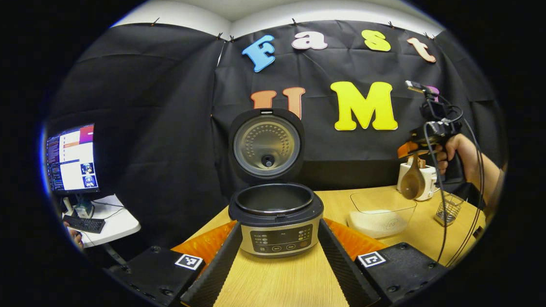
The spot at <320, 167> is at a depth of 75.0 cm.
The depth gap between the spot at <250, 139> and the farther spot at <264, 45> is 39.0 cm.
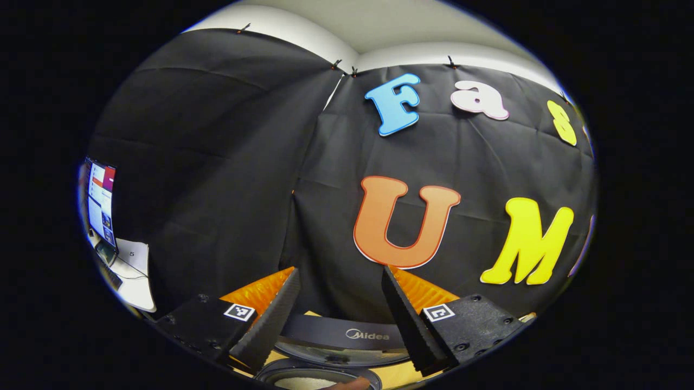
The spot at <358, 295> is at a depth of 46.2 cm.
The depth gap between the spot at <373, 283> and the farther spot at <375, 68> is 19.9 cm.
